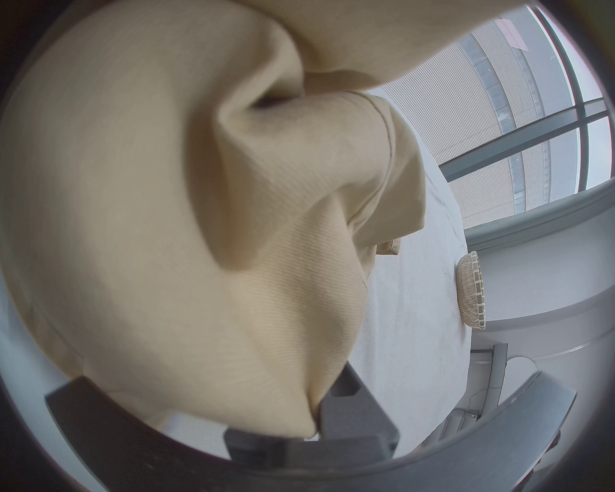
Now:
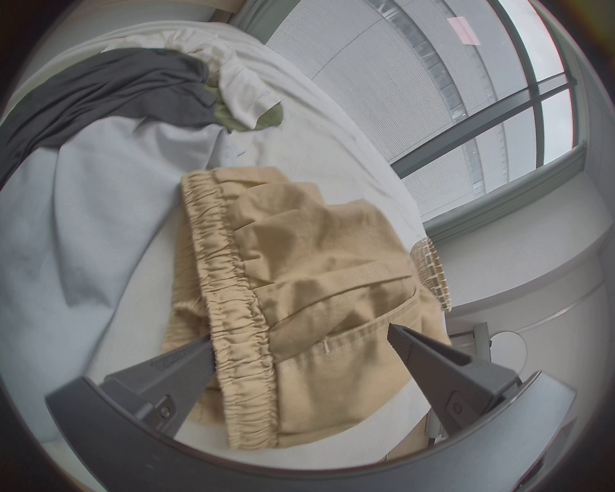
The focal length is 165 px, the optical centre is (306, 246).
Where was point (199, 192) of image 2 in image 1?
moved
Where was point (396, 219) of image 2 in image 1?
[448, 229]
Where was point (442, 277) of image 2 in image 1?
[481, 293]
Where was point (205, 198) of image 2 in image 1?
moved
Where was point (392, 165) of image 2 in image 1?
[440, 167]
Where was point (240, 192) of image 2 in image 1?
moved
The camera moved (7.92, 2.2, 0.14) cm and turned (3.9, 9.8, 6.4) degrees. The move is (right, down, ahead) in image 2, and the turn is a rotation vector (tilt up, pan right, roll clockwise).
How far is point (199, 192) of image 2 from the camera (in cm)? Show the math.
Same point in image 1: it moved, so can't triangulate
Estimated depth ≈ 10.8 cm
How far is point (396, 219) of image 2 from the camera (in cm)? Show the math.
Same point in image 1: (448, 229)
Lens distortion: too large to triangulate
Estimated depth ≈ 55.7 cm
